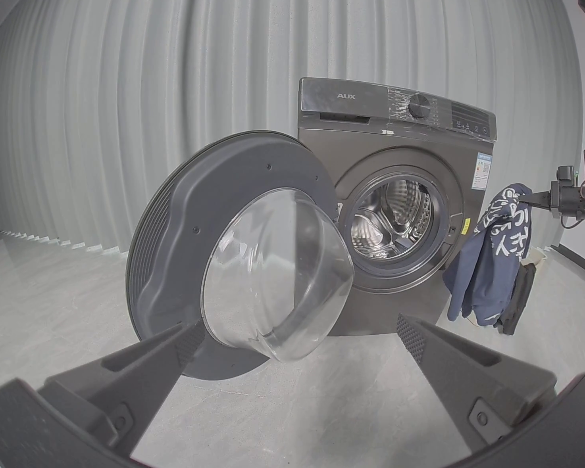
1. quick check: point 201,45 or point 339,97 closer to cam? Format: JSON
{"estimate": "point 339,97"}
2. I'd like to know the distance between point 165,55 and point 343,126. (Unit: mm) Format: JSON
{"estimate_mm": 1043}
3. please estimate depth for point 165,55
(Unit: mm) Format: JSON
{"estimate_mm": 714}
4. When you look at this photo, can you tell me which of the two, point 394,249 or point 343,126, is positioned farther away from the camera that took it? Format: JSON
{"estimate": "point 394,249"}
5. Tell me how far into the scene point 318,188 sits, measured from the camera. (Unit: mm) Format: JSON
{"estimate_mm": 394}
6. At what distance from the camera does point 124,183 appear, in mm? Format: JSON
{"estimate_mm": 1013}
